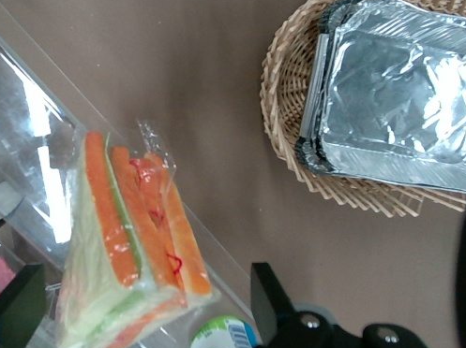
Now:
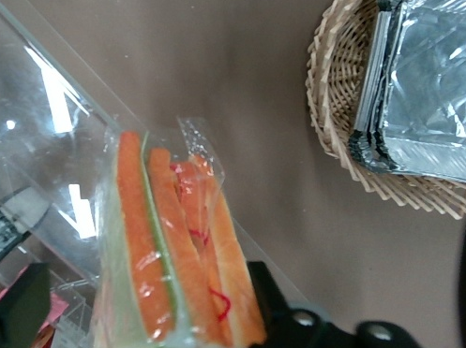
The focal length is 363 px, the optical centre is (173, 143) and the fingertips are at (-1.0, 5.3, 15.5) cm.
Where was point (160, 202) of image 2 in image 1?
[124, 188]
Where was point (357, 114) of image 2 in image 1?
[302, 122]
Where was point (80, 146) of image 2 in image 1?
[50, 143]
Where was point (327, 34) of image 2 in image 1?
[276, 51]
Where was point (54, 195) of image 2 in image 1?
[26, 187]
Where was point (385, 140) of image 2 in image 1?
[325, 146]
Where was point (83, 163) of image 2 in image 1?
[53, 157]
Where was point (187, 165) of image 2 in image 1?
[144, 159]
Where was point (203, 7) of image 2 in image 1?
[170, 23]
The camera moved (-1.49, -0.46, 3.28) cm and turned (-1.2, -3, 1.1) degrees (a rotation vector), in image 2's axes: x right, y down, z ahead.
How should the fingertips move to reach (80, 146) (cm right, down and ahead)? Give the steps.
In image 1: (50, 143)
Lens distortion: small
Without the rotation = (50, 143) rotated by (1.2, 3, -1.1) degrees = (71, 138)
Disparity in x = 71 - 80 = -9 px, too small to triangulate
Estimated depth ≈ 21.0 cm
Right of the camera = (x - centre x) · depth / focal length = (80 - 173) · 21.0 / 363 = -5.4 cm
Down from the camera = (y - centre y) · depth / focal length = (146 - 143) · 21.0 / 363 = 0.2 cm
From the fingertips = (right, down, depth) - fingertips = (-5.4, 0.2, 21.0) - (-1.0, 5.3, 15.5) = (-4.4, -5.1, 5.5) cm
Between the fingers? no
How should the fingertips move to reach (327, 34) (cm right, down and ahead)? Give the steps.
In image 1: (276, 51)
Lens distortion: small
Without the rotation = (276, 51) rotated by (1.2, 3, -1.1) degrees = (296, 39)
Disparity in x = 296 - 327 = -31 px
Pixels from centre = 296 - 173 = 123 px
Depth = (focal length · move right - pixels from centre · move ahead) / disparity = (363 · (-1.49) - 123 · 3.28) / (-31) = (-540.87 - 403.44) / (-31) = -944.31 / (-31) = 30.5 cm
Right of the camera ≈ 13.1 cm
Down from the camera ≈ -9.3 cm
From the fingertips = (right, down, depth) - fingertips = (13.1, -9.3, 30.5) - (-1.0, 5.3, 15.5) = (14.1, -14.6, 15.0) cm
Between the fingers? no
